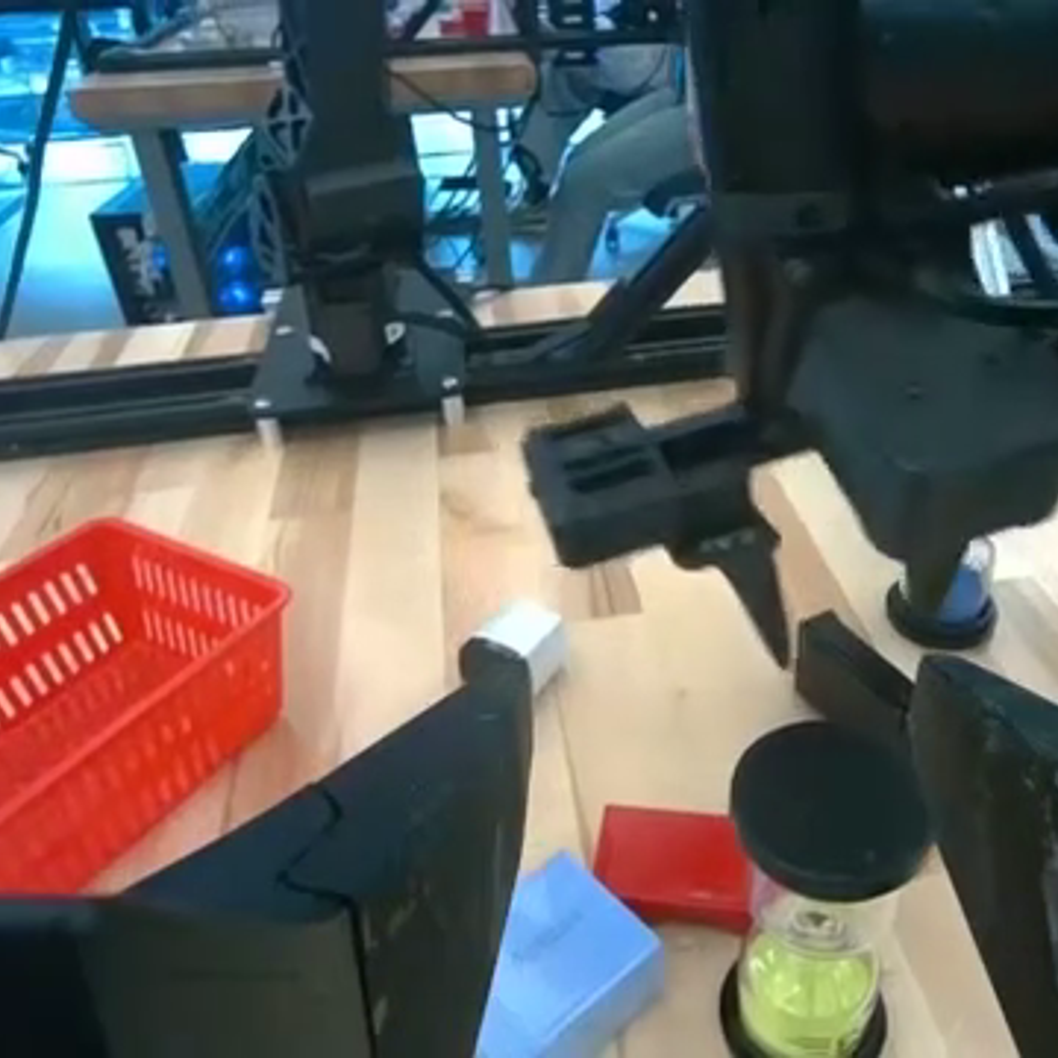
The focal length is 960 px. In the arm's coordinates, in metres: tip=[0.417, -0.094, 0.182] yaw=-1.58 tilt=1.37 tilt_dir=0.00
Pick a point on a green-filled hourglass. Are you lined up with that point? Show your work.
Green-filled hourglass: pixel (821, 900)
Spot straight below the gripper: below the picture
Offset right in the picture ≈ 0.023 m
Offset up in the picture ≈ 0.046 m
Picture right, in the arm's axes = (cos(yaw), sin(yaw)) = (cos(-1.58), sin(-1.58)) = (-0.009, -1.000)
Picture up, in the arm's axes = (-sin(yaw), cos(yaw)) = (1.000, -0.009)
Move = offset right × picture right + offset up × picture up = 0.023 × (-0.009, -1.000) + 0.046 × (1.000, -0.009) = (0.046, -0.023) m
Goal = tip + move = (0.417, -0.094) + (0.046, -0.023) = (0.463, -0.117) m
Distance to move = √(0.046² + (-0.023)²) = 0.051 m
Lined up (within 0.02 m)? 0.051 ≥ 0.02, so no
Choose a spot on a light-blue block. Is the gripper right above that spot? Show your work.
Light-blue block: pixel (568, 947)
Spot straight below the gripper: below the picture
Offset right in the picture ≈ -0.038 m
Offset up in the picture ≈ 0.080 m
Picture right, in the arm's axes = (cos(yaw), sin(yaw)) = (cos(-1.58), sin(-1.58)) = (-0.009, -1.000)
Picture up, in the arm's axes = (-sin(yaw), cos(yaw)) = (1.000, -0.009)
Move = offset right × picture right + offset up × picture up = -0.038 × (-0.009, -1.000) + 0.080 × (1.000, -0.009) = (0.080, 0.037) m
Goal = tip + move = (0.417, -0.094) + (0.080, 0.037) = (0.497, -0.057) m
Distance to move = √(0.080² + 0.037²) = 0.088 m
Lined up (within 0.02 m)? 0.088 ≥ 0.02, so no
